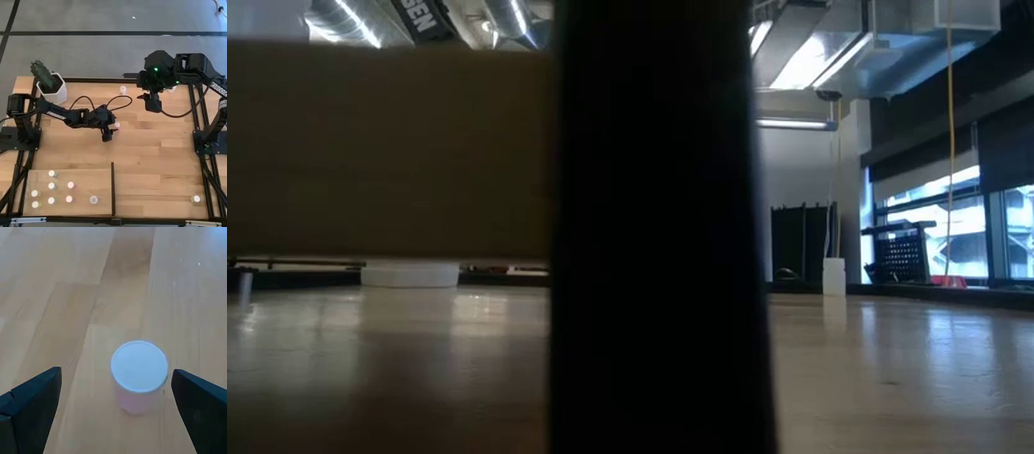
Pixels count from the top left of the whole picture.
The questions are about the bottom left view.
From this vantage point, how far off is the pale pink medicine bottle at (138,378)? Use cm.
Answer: about 9.4cm
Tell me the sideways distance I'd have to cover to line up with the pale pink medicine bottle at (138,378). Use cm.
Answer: right 0.8cm
